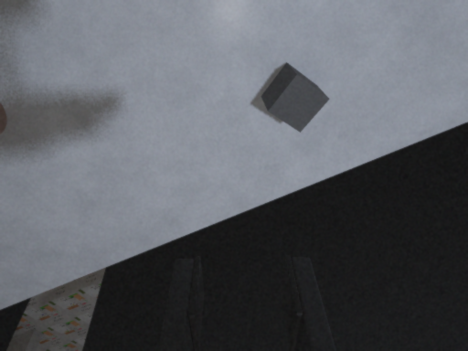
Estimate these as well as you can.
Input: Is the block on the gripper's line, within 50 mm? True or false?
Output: false
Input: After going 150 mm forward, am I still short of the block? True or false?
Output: true
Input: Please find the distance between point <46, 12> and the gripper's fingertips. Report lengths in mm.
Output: 396 mm
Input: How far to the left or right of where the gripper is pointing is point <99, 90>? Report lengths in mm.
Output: left: 182 mm
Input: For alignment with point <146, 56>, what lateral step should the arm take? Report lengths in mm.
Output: left: 112 mm
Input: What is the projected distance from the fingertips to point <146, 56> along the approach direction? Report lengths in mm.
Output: 337 mm
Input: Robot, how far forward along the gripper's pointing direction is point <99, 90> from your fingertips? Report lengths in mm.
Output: 333 mm
